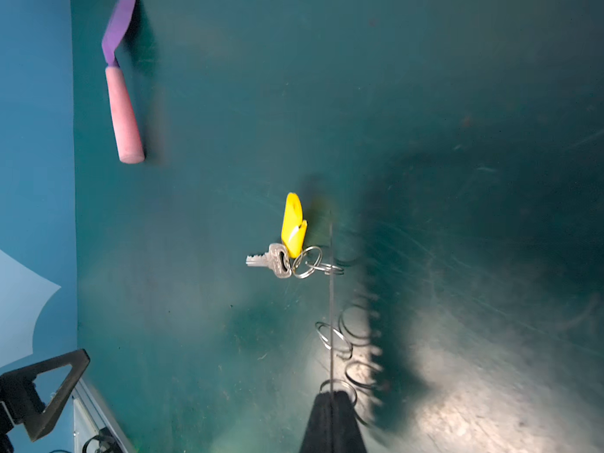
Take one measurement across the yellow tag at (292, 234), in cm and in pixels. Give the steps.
Physical size ≈ 3.6 cm
Opposite edges: (290, 256), (298, 198)
Apparent size = √((298 - 290)² + (256 - 198)²) = 59 px
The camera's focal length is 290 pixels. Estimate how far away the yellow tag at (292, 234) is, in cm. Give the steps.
Distance = focal length · physical size / apparent size = 290 · 3.6 / 59 = 17.7 cm
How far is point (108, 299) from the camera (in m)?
0.463
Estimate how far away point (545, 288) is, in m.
0.121
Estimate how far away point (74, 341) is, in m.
0.610
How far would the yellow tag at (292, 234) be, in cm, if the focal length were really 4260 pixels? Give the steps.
Distance = focal length · physical size / apparent size = 4260 · 3.6 / 59 = 259.9 cm
